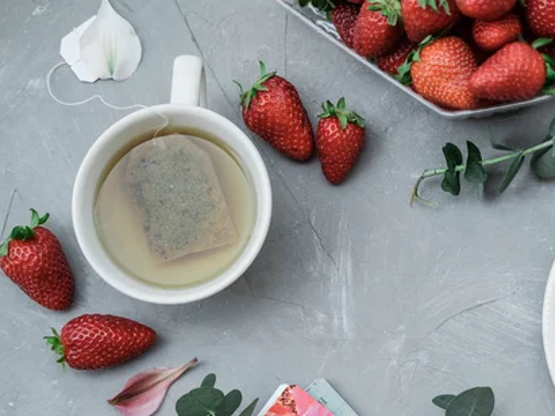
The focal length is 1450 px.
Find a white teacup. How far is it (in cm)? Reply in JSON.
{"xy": [145, 126], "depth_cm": 73.0}
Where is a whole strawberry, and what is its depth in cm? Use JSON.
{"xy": [100, 341], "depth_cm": 76.3}
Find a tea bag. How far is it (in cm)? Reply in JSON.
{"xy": [178, 197], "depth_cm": 74.8}
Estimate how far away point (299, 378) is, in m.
0.786
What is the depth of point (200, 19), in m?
0.797
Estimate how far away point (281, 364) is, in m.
0.786
